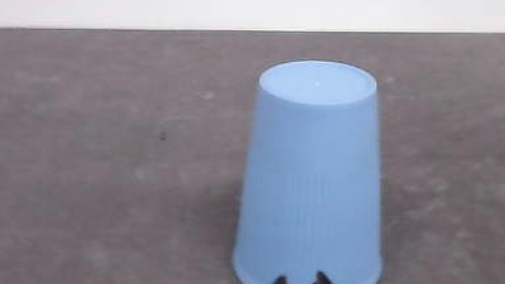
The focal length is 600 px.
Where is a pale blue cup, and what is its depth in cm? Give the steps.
Position in the image: (312, 179)
Endpoints: (243, 185), (379, 185)
Size in pixels = 379 - 243 = 136 px
Physical size ≈ 6.9 cm
Distance = focal length * physical size / size in pixels = 600 * 6.9 / 136 = 30.4 cm
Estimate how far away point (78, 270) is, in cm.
32.7
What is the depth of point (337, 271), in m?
0.30
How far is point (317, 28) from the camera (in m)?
0.73
